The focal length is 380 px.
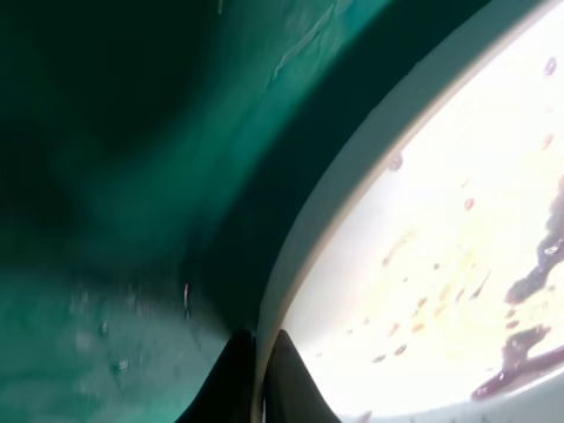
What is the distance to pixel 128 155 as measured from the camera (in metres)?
0.06

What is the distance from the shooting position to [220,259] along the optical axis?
8.3cm

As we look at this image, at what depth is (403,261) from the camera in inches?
4.00

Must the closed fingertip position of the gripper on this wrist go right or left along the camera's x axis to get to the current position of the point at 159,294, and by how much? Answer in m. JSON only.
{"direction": "left", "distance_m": 0.021}

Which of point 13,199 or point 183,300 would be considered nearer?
point 13,199

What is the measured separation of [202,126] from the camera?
6.5 centimetres

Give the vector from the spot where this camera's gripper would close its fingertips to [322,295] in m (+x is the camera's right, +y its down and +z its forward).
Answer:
(0.017, -0.013, 0.002)

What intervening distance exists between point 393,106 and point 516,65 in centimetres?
2.6

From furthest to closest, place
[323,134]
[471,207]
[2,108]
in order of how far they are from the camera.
[471,207] > [323,134] > [2,108]

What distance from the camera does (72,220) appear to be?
0.07m

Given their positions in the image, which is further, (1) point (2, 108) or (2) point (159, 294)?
(2) point (159, 294)

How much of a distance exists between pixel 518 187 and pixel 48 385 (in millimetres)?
127

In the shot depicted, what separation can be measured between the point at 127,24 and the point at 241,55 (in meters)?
0.02

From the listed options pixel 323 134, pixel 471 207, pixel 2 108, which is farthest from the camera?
pixel 471 207

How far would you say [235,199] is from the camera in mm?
76

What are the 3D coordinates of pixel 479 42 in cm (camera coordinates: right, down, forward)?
(3.7, -3.2, 7.3)

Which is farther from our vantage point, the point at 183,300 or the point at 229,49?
the point at 183,300

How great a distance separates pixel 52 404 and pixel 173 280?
5.1 centimetres

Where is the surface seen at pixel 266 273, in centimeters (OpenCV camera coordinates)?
(-0.4, 1.5, 9.0)

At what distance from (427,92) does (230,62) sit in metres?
0.04

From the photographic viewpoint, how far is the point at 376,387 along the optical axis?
133 millimetres

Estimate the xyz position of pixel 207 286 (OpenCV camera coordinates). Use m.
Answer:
(-0.017, 0.017, 0.087)

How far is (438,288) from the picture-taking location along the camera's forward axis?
0.11 m

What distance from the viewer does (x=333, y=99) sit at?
0.237 ft

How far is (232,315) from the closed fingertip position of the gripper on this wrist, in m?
0.01

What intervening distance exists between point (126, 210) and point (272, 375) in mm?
41

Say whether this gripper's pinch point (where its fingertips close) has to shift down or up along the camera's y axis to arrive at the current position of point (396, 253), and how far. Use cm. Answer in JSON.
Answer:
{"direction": "up", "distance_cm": 2.3}
